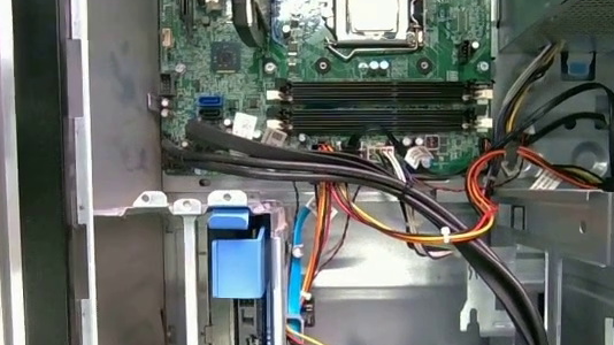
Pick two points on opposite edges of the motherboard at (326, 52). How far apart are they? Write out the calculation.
Actual size ≈ 24.5 cm
Edge pixels: (161, 52), (490, 52)
Size in pixels = 490 − 161 = 329 px
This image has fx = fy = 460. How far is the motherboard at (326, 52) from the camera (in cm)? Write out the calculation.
Distance from the camera = focal length × actual size ÷ size in pixels = 460 × 24.5 ÷ 329 = 34.3 cm
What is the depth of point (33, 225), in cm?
18.4
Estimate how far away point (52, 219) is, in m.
0.184
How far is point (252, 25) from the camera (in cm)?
27.8
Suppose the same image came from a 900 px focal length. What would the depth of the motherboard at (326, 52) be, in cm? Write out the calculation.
Distance from the camera = focal length × actual size ÷ size in pixels = 900 × 24.5 ÷ 329 = 67.0 cm
